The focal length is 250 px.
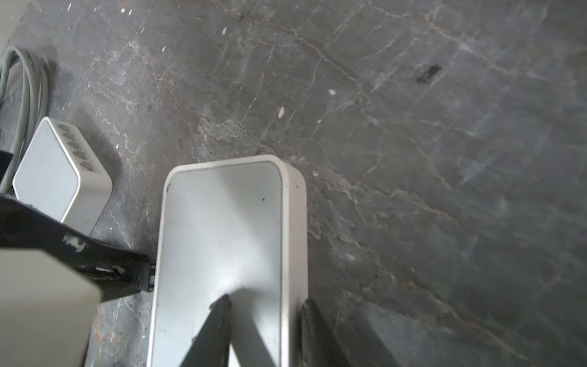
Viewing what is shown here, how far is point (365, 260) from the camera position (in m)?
0.102

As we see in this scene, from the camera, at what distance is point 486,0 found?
3.89 inches

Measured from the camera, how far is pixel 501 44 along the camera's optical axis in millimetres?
95

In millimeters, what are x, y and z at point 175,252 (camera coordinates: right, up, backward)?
(-55, -30, -109)

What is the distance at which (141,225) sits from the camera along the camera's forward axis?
153mm

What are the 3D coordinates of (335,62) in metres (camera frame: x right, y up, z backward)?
(0.020, 0.055, -0.118)

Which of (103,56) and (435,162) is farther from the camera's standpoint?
(103,56)

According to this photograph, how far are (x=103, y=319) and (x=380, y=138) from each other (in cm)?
19.8

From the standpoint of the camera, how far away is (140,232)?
15.2cm

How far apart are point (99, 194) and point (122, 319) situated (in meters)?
0.082

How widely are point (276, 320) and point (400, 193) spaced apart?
0.064m

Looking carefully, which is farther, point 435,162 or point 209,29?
point 209,29

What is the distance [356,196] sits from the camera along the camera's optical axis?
0.106 m

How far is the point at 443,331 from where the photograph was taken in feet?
0.298

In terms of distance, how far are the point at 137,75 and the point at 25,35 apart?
31.1 cm

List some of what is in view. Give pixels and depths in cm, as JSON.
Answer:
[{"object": "floor", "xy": [422, 103], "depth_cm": 10.2}]

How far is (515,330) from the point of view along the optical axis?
0.085 m

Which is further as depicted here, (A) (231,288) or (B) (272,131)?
(B) (272,131)
